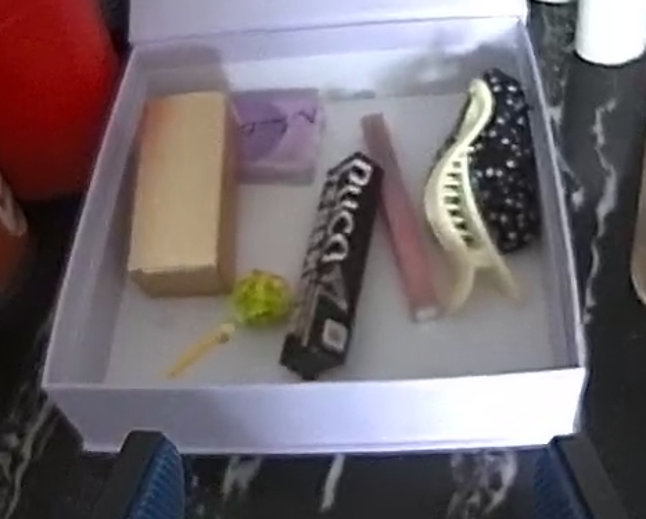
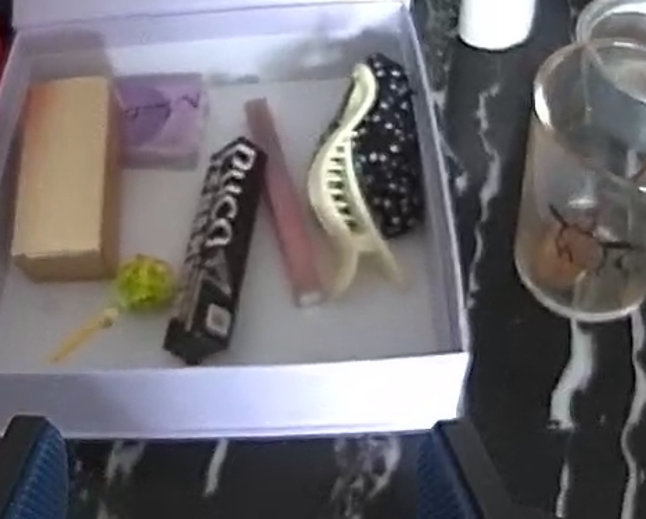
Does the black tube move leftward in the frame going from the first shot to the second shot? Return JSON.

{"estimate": "yes"}

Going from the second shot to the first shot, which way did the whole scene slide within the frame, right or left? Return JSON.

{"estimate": "right"}

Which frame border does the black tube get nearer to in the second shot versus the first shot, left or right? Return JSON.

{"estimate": "left"}

